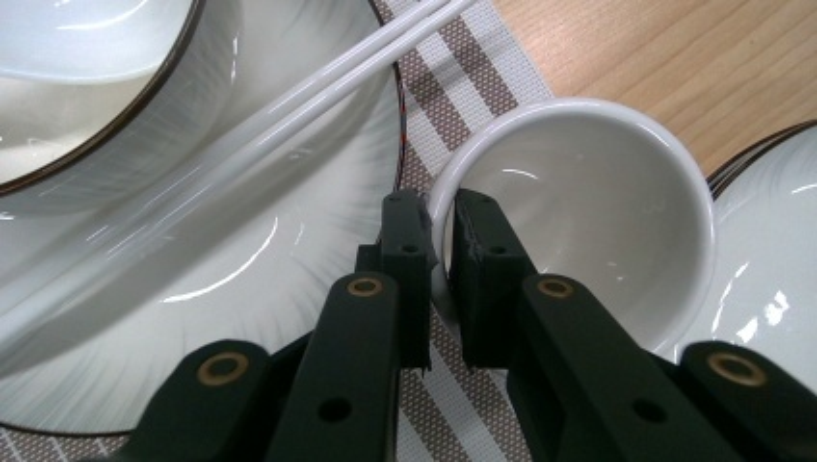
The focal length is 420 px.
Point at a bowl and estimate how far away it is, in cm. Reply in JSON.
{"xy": [108, 133], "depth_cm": 8.4}
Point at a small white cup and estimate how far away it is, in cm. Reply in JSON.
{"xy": [590, 178], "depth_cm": 12.3}
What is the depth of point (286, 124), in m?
0.123
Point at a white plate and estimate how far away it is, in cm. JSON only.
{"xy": [234, 283], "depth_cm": 14.6}
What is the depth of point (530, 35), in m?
0.167
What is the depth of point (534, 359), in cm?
7.1
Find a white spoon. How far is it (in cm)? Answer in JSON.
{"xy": [72, 41], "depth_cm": 12.2}
